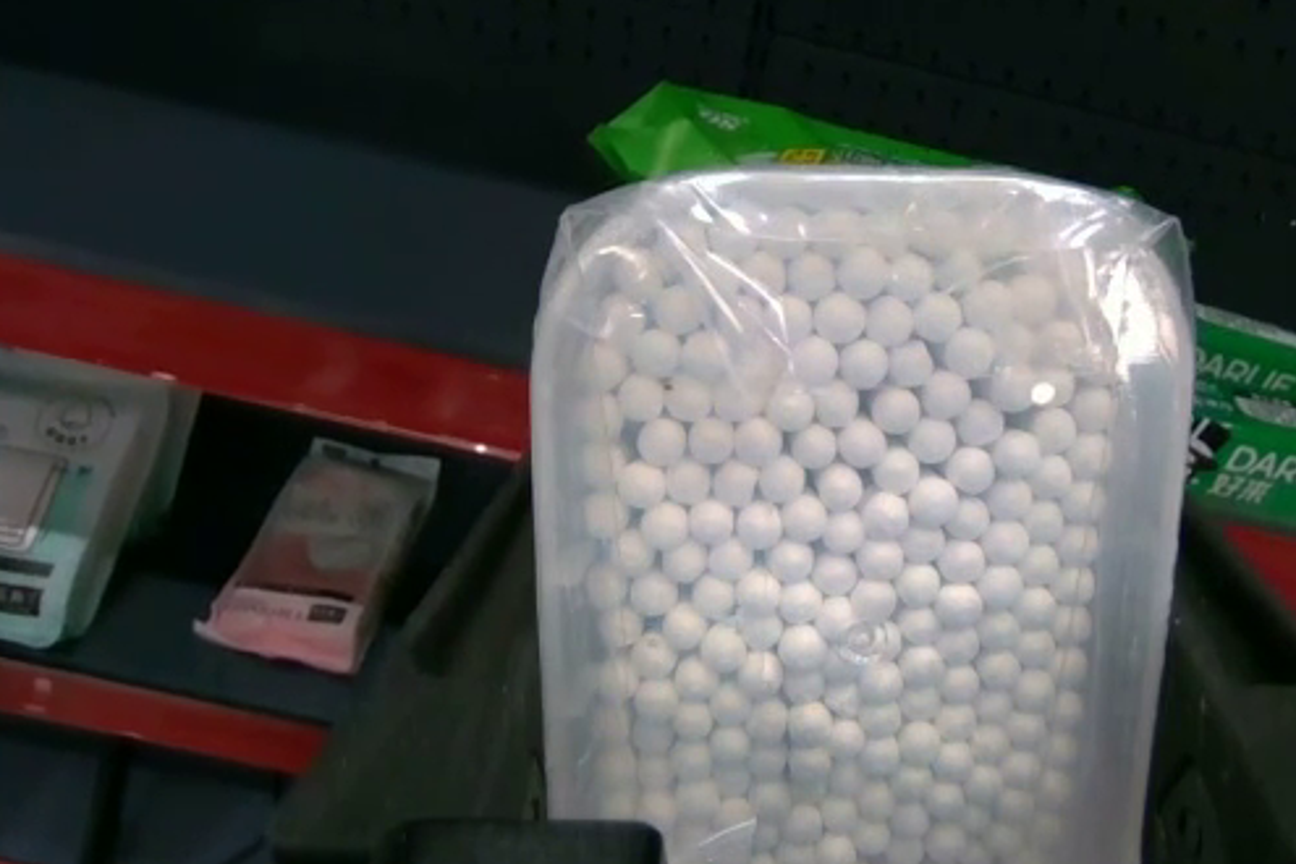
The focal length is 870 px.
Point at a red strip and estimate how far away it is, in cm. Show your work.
Position in the image: (281, 362)
Opposite edges: (215, 391), (234, 307)
Size in pixels = √((234 − 215)² + (391 − 307)²) = 86 px
True size ≈ 3.7 cm
Distance from the camera = focal length × true size / size in pixels = 870 × 3.7 / 86 = 37.4 cm
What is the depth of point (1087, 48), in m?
0.523
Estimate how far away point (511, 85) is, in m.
0.561
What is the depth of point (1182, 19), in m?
0.510
